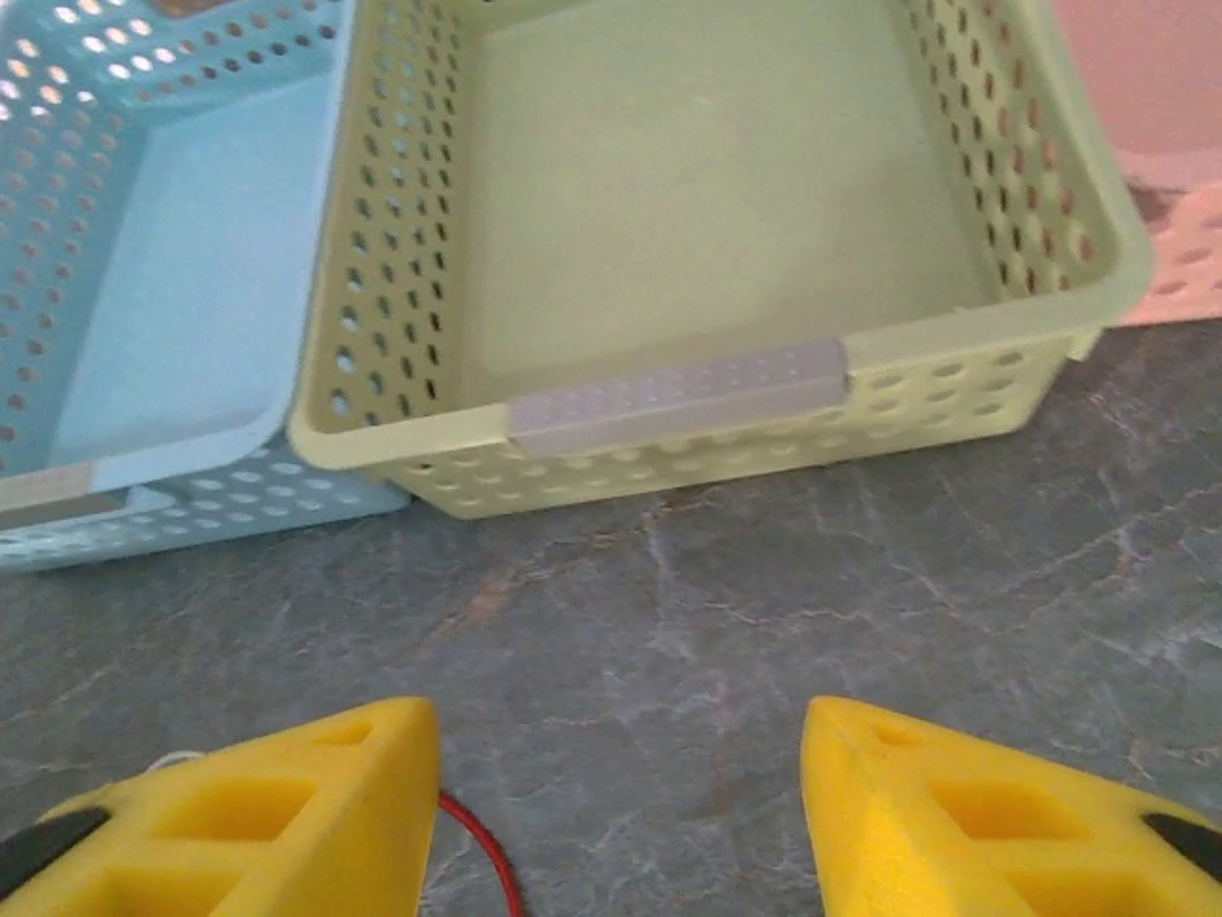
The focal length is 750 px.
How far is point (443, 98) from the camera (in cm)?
31.4
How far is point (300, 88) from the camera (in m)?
0.407
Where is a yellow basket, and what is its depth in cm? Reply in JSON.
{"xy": [652, 243], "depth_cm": 29.4}
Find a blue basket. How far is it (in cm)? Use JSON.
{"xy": [167, 125], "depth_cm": 42.5}
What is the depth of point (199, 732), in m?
0.265
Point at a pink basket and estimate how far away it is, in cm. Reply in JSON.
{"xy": [1148, 52], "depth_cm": 26.9}
